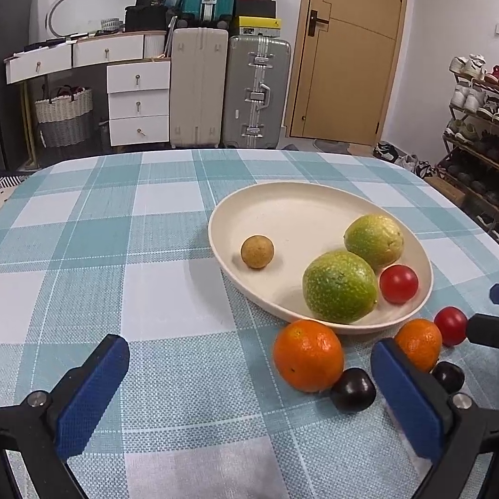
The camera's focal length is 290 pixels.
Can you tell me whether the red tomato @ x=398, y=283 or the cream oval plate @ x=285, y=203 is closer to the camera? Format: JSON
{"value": "red tomato"}
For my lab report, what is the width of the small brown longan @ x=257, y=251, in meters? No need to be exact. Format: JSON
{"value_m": 0.03}
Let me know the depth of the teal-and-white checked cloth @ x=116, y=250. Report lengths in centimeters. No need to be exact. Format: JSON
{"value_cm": 24}
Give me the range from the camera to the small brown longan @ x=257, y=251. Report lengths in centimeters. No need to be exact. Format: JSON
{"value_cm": 22}
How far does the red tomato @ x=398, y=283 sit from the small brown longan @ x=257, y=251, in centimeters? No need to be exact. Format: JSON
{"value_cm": 11}
